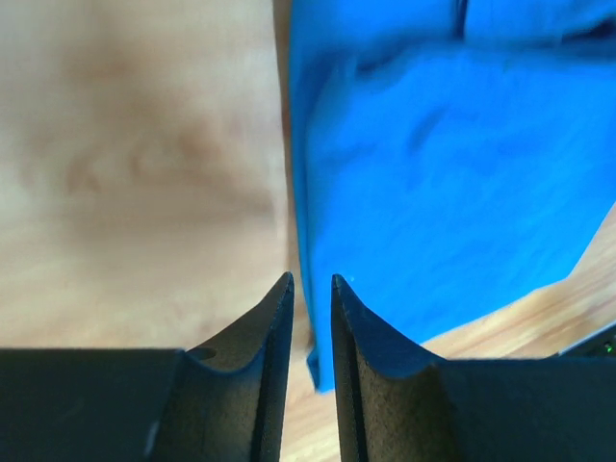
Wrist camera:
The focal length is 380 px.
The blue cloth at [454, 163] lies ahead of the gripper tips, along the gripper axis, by 5.9cm.
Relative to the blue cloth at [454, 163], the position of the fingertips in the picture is lower.
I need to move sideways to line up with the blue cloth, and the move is 6.7cm right.
